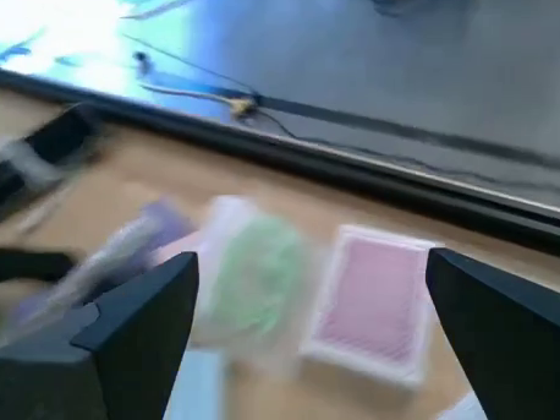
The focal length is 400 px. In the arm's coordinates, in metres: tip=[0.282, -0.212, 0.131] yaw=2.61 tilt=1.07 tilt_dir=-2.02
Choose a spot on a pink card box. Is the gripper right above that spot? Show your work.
Pink card box: at (369, 300)
Where the gripper would land: (337, 404)
Offset right in the image ≈ 0.024 m
Offset up in the image ≈ 0.055 m
Image right, in the arm's axes = (cos(yaw), sin(yaw)) = (cos(2.61), sin(2.61)) = (-0.862, 0.507)
Image up, in the arm's axes = (-sin(yaw), cos(yaw)) = (-0.507, -0.862)
Move = offset right · image right + offset up · image up = 0.024 · (-0.862, 0.507) + 0.055 · (-0.507, -0.862) = (-0.049, -0.035) m
New position = tip + move = (0.282, -0.212) + (-0.049, -0.035) = (0.233, -0.247) m
Distance to move = √((-0.049)² + (-0.035)²) = 0.060 m
Lined up (within 0.02 m)? 0.060 ≥ 0.02, so no
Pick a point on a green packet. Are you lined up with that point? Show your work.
Green packet: at (259, 273)
Where the gripper would land: (337, 404)
Offset right in the image ≈ -0.048 m
Offset up in the image ≈ 0.087 m
Image right, in the arm's axes = (cos(yaw), sin(yaw)) = (cos(2.61), sin(2.61)) = (-0.862, 0.507)
Image up, in the arm's axes = (-sin(yaw), cos(yaw)) = (-0.507, -0.862)
Move = offset right · image right + offset up · image up = -0.048 · (-0.862, 0.507) + 0.087 · (-0.507, -0.862) = (-0.003, -0.099) m
New position = tip + move = (0.282, -0.212) + (-0.003, -0.099) = (0.279, -0.311) m
Distance to move = √((-0.003)² + (-0.099)²) = 0.099 m
Lined up (within 0.02 m)? 0.099 ≥ 0.02, so no
